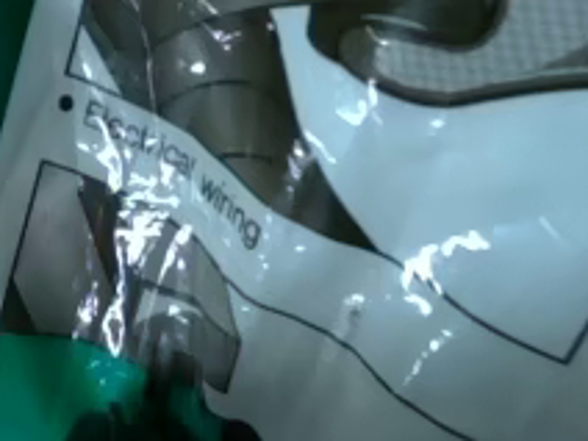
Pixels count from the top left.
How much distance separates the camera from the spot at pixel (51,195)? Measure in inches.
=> 4 in, roughly.
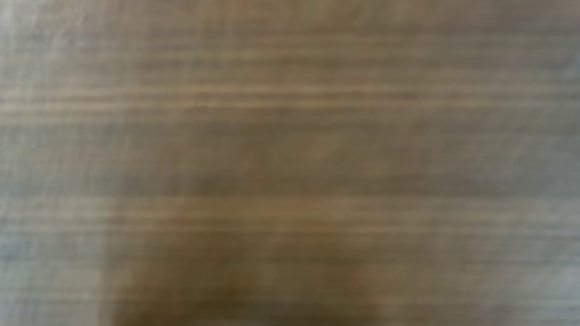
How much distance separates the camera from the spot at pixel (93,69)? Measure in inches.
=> 3 in, roughly.
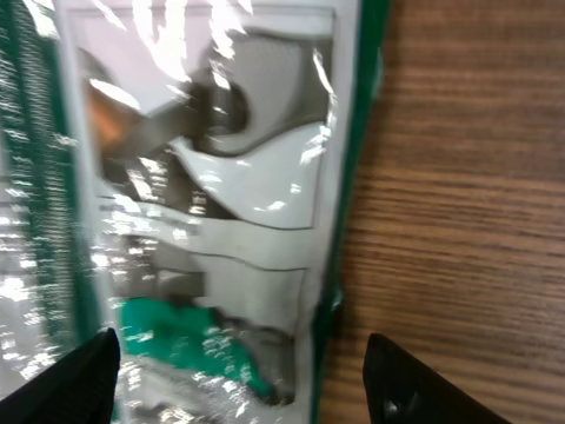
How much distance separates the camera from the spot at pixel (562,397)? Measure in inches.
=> 4 in, roughly.
